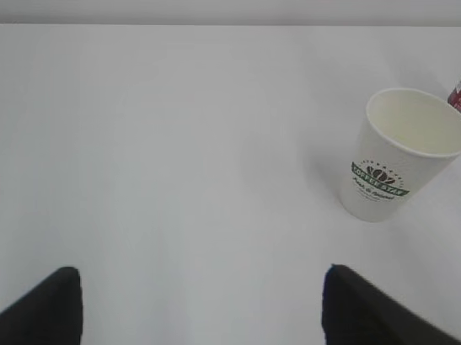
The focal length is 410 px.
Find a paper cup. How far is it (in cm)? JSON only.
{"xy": [398, 155], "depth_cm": 34.4}
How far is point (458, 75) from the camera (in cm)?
60.0
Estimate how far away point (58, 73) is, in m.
0.54
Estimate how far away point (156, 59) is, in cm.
57.6
